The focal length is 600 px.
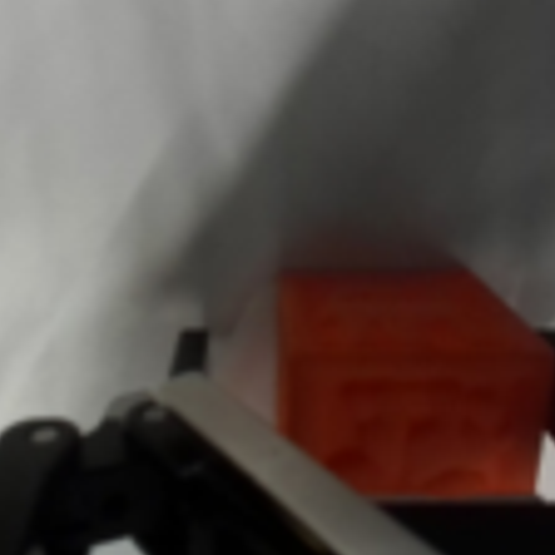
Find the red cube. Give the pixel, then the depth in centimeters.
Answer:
(398, 379), 12.8 centimeters

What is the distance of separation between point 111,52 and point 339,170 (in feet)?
0.220

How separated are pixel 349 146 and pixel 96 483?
105 mm

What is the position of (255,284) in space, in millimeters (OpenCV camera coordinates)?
(-7, 2, 172)

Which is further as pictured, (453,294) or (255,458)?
(453,294)

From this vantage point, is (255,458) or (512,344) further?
(512,344)

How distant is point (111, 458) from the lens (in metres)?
0.102

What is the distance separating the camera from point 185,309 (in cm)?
17.4

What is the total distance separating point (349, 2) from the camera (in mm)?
149

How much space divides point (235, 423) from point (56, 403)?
0.103 m

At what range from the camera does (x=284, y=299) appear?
0.159m

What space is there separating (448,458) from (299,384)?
0.037 m

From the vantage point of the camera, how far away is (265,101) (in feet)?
0.511

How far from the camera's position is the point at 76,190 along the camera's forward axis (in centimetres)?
16.1

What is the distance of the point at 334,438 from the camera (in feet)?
0.435

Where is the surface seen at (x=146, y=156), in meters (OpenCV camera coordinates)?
(-0.035, -0.033, 0.159)

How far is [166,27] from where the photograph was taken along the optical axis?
0.489ft

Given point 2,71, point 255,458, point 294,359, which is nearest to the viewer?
point 255,458
